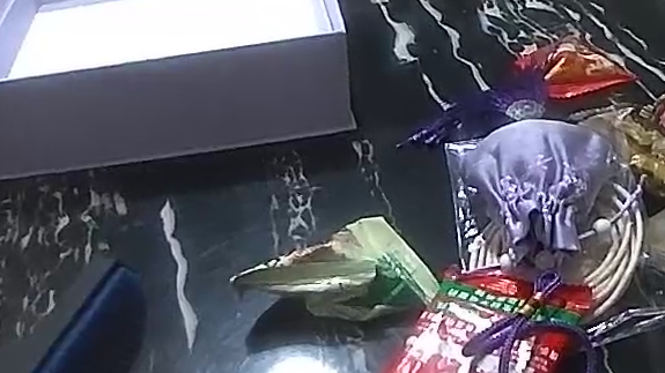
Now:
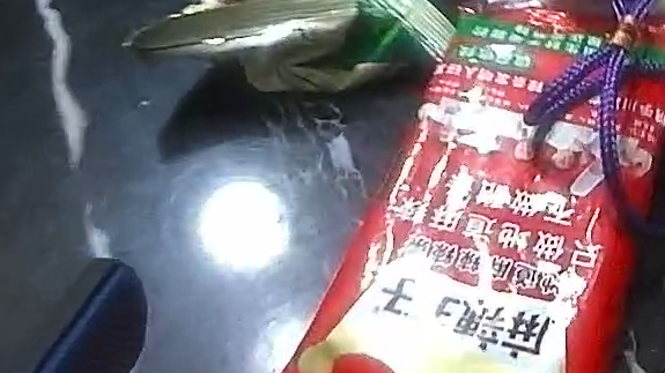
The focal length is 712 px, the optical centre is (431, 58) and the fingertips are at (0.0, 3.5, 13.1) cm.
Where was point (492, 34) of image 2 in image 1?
[459, 294]
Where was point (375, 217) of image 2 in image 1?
out of view
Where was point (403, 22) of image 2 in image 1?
[407, 280]
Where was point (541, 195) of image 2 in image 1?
out of view
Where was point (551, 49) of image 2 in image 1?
[492, 308]
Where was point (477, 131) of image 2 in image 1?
[439, 355]
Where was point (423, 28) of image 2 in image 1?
[421, 284]
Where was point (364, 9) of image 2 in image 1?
[381, 273]
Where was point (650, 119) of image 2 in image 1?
[546, 357]
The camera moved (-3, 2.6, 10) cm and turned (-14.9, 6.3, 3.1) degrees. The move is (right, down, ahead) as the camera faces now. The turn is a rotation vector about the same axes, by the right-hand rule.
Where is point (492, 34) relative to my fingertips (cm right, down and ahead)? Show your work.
In image 1: (459, 294)
Lens distortion: small
Without the rotation = (459, 294) rotated by (14.9, -6.3, -3.1) degrees = (388, 101)
Disparity in x = 388 - 492 = -104 px
Pixels from centre = 388 - 431 = -43 px
Depth = (focal length × move right - pixels from centre × move ahead) / disparity = (712 × (-3) - (-43) × 10) / (-104) = (-2136 - (-430)) / (-104) = -1706 / (-104) = 16.4 cm
Right of the camera = (x - centre x) × depth / focal length = (492 - 431) × 16.4 / 712 = 1.4 cm
Down from the camera = (y - centre y) × depth / focal length = (34 - 58) × 16.4 / 712 = -0.6 cm
From the fingertips = (right, down, depth) - fingertips = (1.4, -0.6, 16.4) - (0.0, 3.5, 13.1) = (1.4, -4.1, 3.3) cm
Would the fingertips close on that exact spot? no
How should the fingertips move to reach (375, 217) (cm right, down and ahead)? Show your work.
In image 1: out of view, so can't triangulate
Depth ≈ 13.8 cm
Right of the camera = (x - centre x) × depth / focal length = (375 - 431) × 13.8 / 712 = -1.1 cm
Down from the camera = (y - centre y) × depth / focal length = (217 - 58) × 13.8 / 712 = 3.1 cm
From the fingertips = (right, down, depth) - fingertips = (-1.1, 3.1, 13.8) - (0.0, 3.5, 13.1) = (-1.1, -0.4, 0.7) cm
Would the fingertips close on that exact spot? maybe
